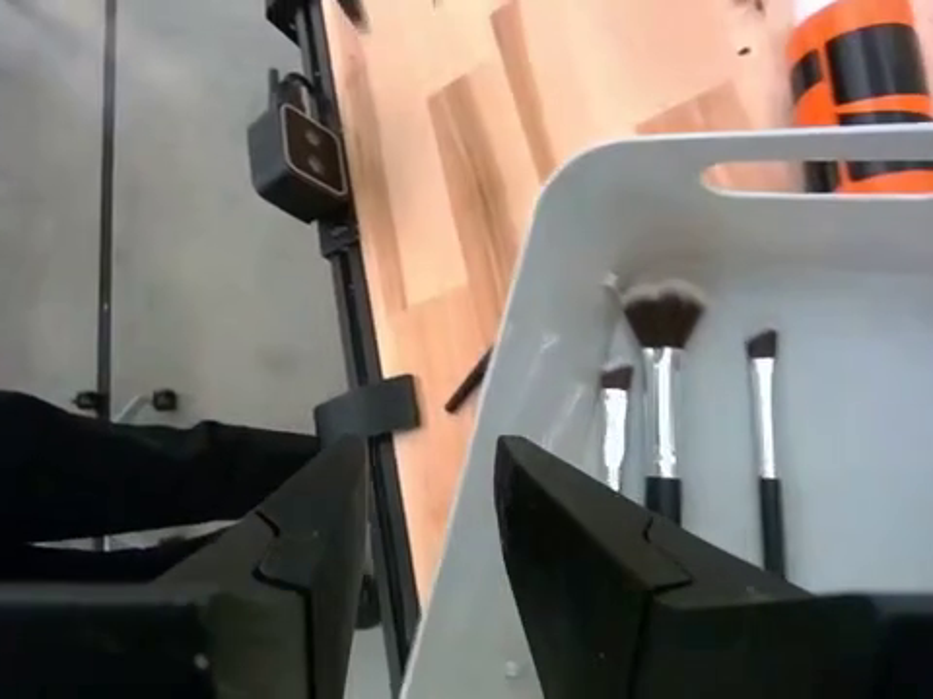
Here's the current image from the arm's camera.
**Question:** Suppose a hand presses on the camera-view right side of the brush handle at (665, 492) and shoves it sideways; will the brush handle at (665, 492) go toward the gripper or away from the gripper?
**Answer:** toward the gripper

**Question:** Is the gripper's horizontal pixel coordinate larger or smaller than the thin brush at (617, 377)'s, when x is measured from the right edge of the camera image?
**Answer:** larger

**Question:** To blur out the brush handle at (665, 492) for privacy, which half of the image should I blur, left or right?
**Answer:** right

